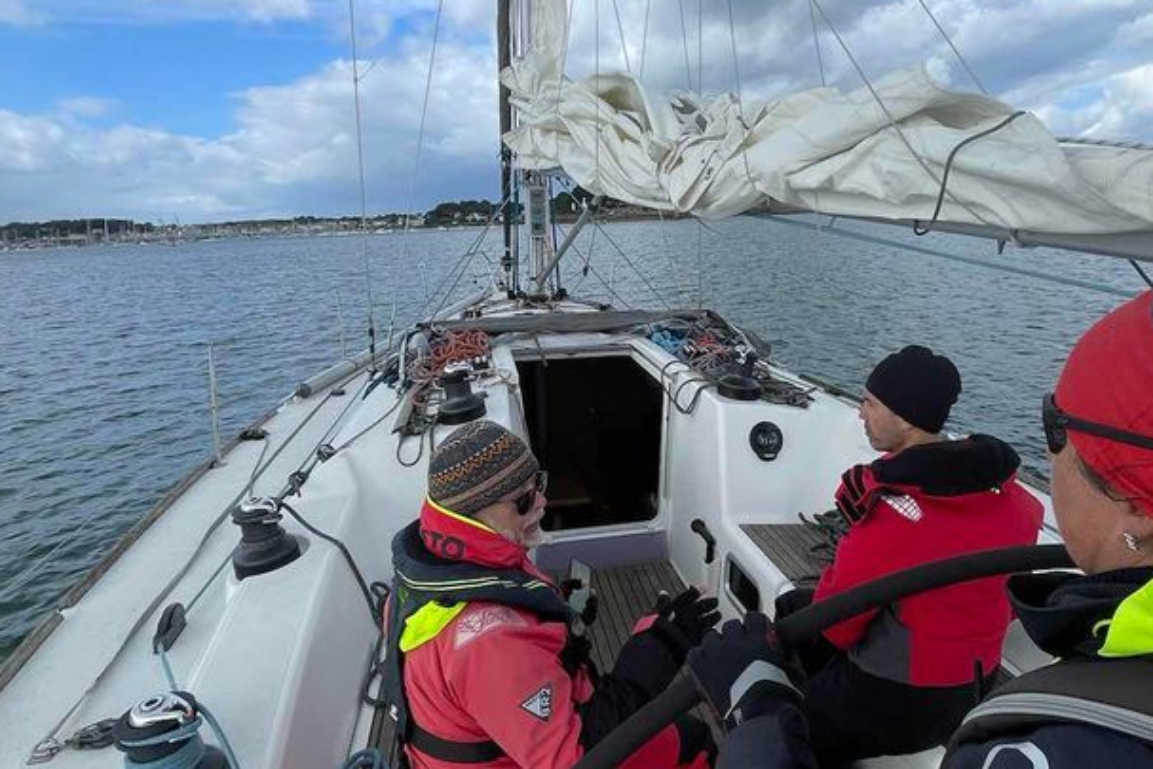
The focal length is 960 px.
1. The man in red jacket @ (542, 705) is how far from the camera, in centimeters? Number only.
178.7
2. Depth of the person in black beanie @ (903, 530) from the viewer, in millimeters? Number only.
2060
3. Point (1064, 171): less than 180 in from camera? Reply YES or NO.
YES
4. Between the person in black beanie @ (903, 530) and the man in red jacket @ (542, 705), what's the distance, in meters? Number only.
0.835
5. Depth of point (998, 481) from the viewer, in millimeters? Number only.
2062
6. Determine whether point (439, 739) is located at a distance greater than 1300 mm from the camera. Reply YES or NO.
YES
